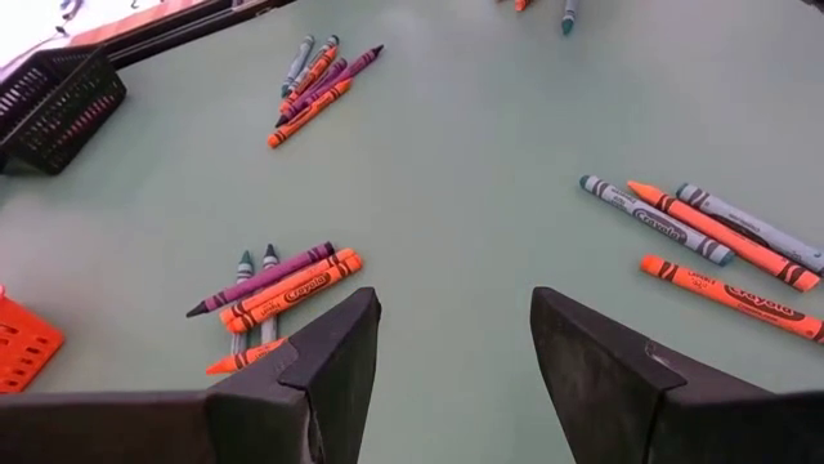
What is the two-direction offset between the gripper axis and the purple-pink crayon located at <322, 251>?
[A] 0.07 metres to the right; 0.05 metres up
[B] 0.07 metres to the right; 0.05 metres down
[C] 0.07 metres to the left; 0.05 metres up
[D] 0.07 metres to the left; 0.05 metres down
[D] 0.07 metres to the left; 0.05 metres down
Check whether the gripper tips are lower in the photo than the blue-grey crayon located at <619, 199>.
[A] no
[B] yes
[B] yes
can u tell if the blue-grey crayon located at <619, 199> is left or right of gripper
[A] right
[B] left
[A] right
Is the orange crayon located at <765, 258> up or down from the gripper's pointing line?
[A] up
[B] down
[B] down
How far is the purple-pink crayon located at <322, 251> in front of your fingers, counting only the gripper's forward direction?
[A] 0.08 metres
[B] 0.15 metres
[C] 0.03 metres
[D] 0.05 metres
[B] 0.15 metres
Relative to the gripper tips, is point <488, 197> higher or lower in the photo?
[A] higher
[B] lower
[A] higher
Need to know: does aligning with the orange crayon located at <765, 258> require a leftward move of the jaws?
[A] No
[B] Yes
[A] No
